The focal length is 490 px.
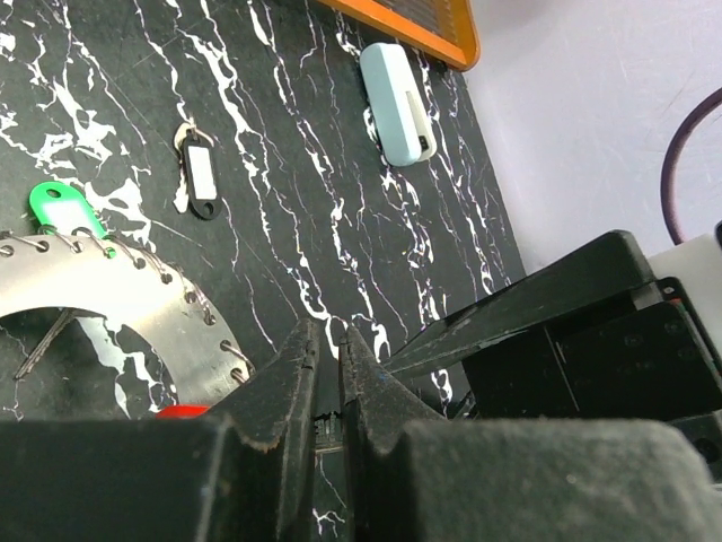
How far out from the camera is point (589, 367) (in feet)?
0.635

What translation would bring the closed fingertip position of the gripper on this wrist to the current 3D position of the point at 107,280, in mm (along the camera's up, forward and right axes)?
(16, 26, -84)

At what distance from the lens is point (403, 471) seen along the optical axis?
3.5 cm

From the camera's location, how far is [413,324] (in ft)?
1.364

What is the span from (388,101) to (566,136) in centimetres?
30.4

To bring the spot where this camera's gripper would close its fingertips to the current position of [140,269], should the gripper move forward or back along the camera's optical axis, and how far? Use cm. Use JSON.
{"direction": "forward", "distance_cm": 3.3}

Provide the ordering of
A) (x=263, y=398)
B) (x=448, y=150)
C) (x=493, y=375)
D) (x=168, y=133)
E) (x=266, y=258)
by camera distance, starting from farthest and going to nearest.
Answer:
(x=448, y=150)
(x=266, y=258)
(x=168, y=133)
(x=493, y=375)
(x=263, y=398)

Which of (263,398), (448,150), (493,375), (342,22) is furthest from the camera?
(448,150)

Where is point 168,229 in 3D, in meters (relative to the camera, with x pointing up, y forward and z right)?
(0.022, 0.251, -0.101)

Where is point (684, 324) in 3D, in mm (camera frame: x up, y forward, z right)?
(-19, 174, 112)

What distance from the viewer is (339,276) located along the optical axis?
0.352 m

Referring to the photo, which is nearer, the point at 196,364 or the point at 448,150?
the point at 196,364

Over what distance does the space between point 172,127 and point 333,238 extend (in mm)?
136

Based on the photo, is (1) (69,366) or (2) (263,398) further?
(1) (69,366)

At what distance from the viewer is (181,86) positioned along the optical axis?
275 millimetres

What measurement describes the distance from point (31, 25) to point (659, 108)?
594 mm

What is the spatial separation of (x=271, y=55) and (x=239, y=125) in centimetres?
7.0

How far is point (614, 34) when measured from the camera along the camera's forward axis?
55.7cm

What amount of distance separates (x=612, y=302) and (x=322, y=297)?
7.44 inches

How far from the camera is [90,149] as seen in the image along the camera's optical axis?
0.226m

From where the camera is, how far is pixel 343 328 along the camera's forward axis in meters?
0.345

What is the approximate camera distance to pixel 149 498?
30mm

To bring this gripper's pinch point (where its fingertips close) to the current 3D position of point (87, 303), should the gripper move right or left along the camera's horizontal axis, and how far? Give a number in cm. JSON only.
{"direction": "left", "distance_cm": 8.9}

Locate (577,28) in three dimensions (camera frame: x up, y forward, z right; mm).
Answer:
(279, 573, 248)

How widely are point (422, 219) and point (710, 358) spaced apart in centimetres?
30.6

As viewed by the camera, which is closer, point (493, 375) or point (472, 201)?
point (493, 375)

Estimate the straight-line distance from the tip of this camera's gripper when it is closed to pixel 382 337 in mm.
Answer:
234
